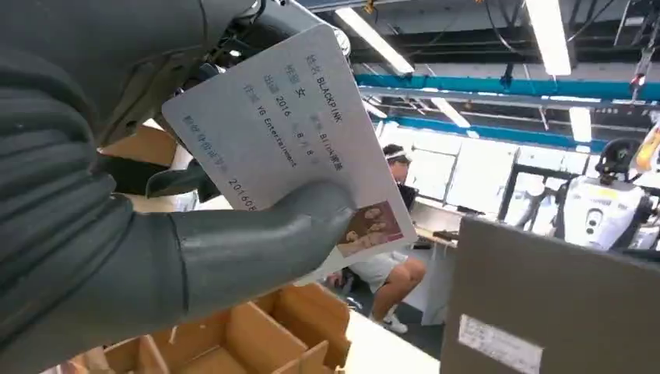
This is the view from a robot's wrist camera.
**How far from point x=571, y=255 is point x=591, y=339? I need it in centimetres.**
roughly 6.2 centimeters

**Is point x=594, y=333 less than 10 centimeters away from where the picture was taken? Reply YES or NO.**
NO

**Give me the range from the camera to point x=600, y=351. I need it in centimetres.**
roughly 24.1 centimeters

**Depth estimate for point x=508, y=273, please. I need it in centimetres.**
roughly 27.7 centimeters

